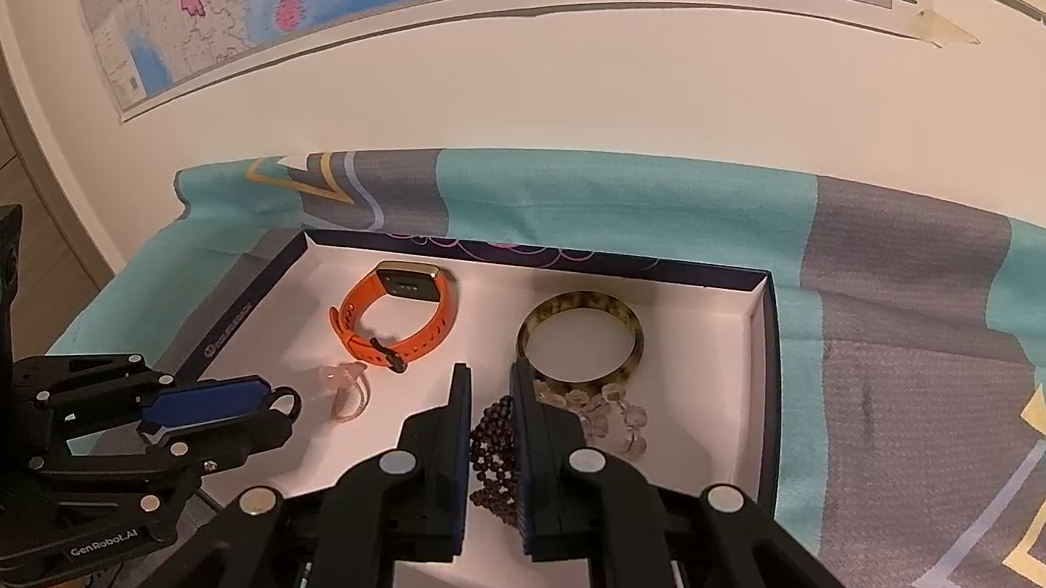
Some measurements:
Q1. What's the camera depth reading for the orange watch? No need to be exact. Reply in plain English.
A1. The orange watch lies at roughly 0.26 m from the camera.

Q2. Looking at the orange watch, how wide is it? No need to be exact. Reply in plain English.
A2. For the orange watch, the width is 0.07 m.

